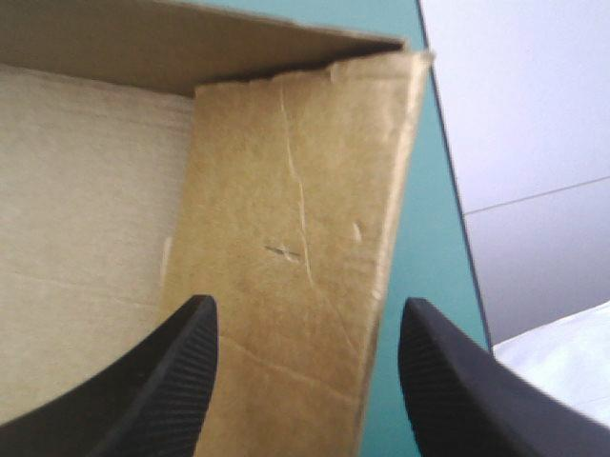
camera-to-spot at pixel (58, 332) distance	22.4 cm
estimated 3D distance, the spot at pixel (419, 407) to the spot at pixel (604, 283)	20.4 cm
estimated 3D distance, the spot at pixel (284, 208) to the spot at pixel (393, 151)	4.3 cm
